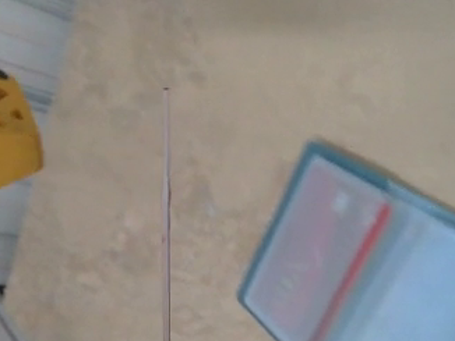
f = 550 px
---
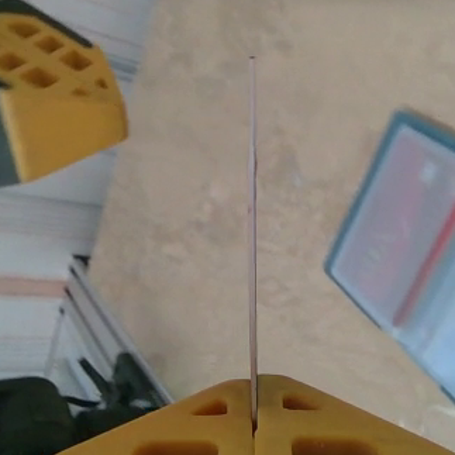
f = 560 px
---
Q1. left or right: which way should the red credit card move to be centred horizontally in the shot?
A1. left

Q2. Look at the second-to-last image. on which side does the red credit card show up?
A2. right

